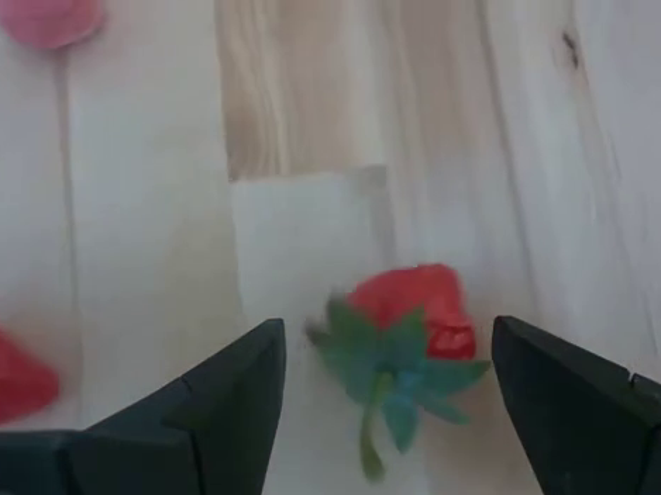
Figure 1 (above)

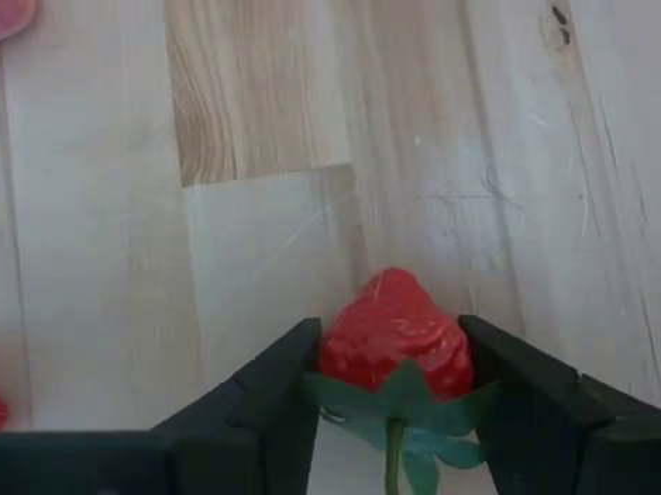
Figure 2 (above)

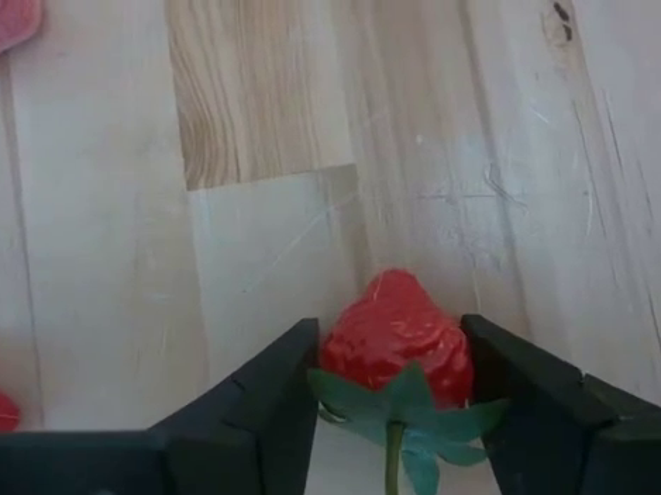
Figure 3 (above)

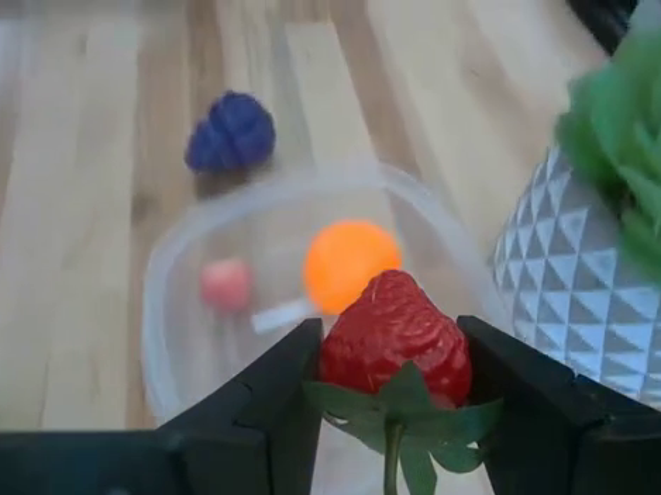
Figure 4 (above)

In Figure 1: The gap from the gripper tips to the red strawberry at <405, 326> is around 0.4 cm.
